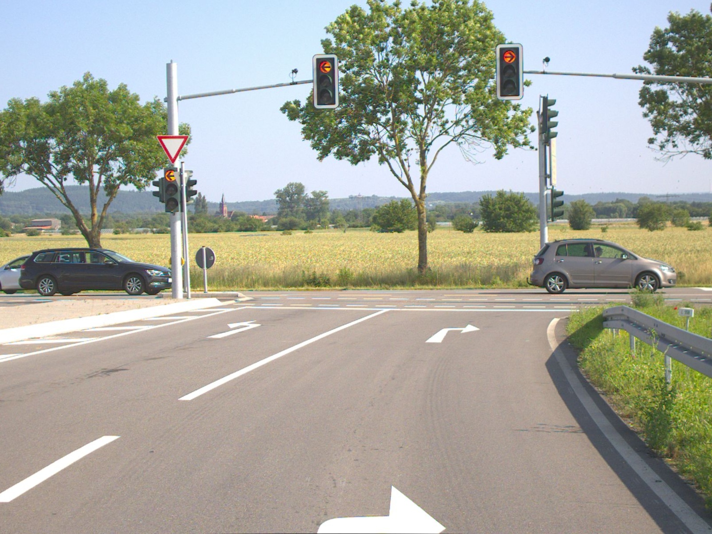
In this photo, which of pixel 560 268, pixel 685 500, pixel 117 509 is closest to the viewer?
pixel 117 509

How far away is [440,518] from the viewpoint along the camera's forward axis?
8.54 meters

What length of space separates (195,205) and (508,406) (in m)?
22.2

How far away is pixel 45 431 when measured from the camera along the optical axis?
12162 mm

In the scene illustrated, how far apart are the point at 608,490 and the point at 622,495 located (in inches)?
9.3

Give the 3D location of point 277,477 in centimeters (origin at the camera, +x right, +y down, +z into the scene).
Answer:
(-51, 136, 992)

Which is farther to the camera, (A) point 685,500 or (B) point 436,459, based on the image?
(B) point 436,459

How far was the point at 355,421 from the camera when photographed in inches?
521

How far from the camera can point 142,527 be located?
8.02 meters

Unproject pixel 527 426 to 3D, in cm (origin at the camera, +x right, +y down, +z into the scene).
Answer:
(146, 136, 1303)

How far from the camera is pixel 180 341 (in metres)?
23.8

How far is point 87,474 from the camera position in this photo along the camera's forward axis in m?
9.94

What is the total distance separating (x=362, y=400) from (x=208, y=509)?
6531 mm

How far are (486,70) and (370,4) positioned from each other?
5.55 meters

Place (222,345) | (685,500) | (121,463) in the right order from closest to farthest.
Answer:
1. (685,500)
2. (121,463)
3. (222,345)

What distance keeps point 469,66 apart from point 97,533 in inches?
2300

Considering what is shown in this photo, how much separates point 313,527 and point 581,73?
29828mm

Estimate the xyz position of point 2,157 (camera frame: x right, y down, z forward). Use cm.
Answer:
(-1497, -462, 6443)

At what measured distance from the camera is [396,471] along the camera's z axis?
10262mm

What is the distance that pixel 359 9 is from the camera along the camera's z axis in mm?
64403

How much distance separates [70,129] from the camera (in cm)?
6402

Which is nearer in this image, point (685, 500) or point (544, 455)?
point (685, 500)
